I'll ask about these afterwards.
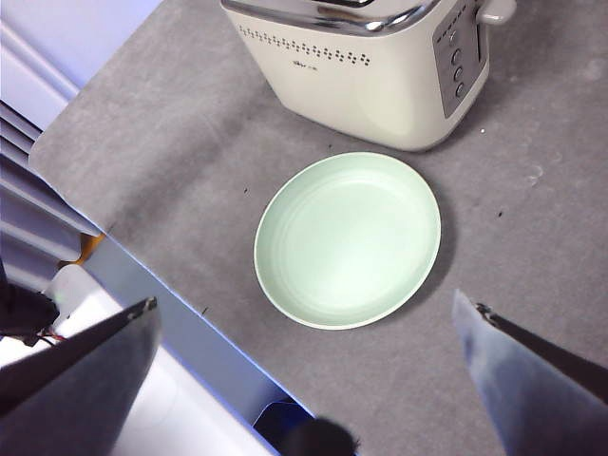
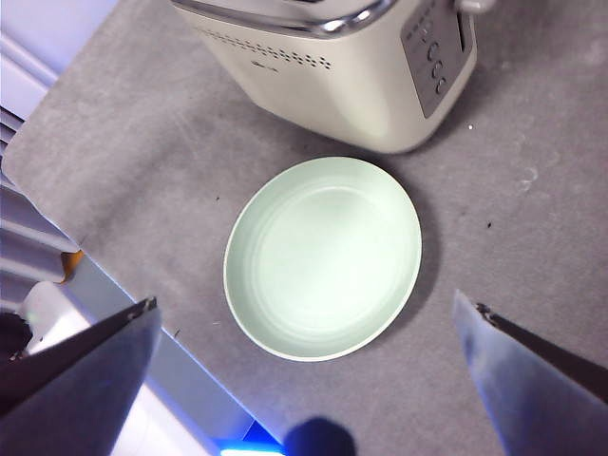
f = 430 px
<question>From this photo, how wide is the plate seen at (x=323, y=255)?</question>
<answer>~19.6 cm</answer>
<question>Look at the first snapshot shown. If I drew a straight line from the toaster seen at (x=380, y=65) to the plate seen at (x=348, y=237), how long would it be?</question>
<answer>~17.5 cm</answer>
